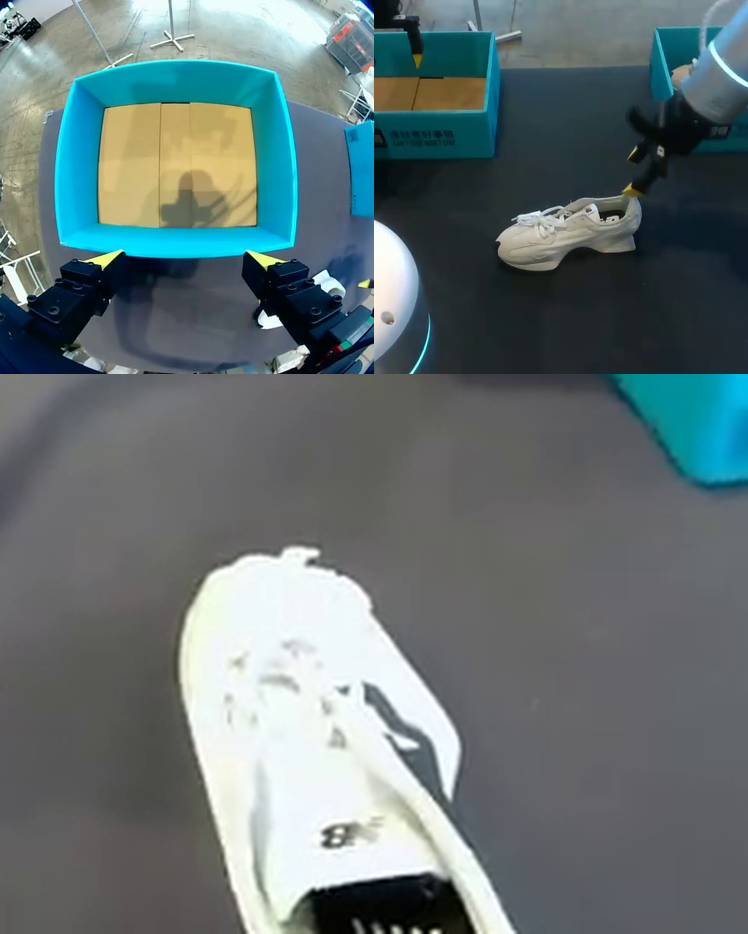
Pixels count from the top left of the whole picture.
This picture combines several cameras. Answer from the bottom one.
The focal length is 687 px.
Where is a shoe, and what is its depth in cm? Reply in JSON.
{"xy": [330, 740], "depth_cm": 22.7}
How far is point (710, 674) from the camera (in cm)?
32.5
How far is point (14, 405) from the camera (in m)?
0.575
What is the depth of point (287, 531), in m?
0.404
